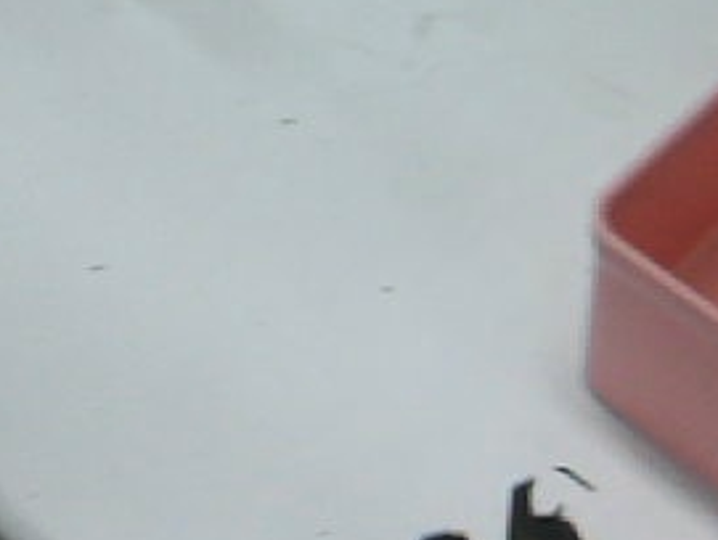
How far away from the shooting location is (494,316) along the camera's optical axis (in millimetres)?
478

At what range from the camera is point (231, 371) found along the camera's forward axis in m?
0.467

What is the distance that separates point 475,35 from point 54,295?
0.205 metres

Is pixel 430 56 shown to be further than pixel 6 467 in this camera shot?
Yes

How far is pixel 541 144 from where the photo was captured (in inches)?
20.55

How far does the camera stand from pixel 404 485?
1.451ft

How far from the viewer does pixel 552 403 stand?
0.458 metres

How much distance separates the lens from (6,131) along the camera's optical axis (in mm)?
525

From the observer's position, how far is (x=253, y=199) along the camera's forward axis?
508mm

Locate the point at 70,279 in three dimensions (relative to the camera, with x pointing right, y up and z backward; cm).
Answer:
(-10.5, -0.3, -48.8)

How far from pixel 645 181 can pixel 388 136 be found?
0.150 m

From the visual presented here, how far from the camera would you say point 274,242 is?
49.7 centimetres

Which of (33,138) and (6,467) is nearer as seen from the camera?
(6,467)

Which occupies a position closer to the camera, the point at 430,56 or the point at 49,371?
the point at 49,371

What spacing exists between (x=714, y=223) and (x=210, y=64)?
0.214m

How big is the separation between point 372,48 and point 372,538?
217mm

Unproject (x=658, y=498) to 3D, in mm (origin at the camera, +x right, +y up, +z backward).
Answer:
(102, -78, -437)

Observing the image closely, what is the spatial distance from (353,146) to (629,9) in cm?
14.2

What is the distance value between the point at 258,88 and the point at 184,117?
0.107 ft

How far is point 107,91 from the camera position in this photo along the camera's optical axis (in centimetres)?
53.7

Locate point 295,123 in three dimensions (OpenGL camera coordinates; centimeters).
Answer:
(-2.5, 5.9, -52.8)
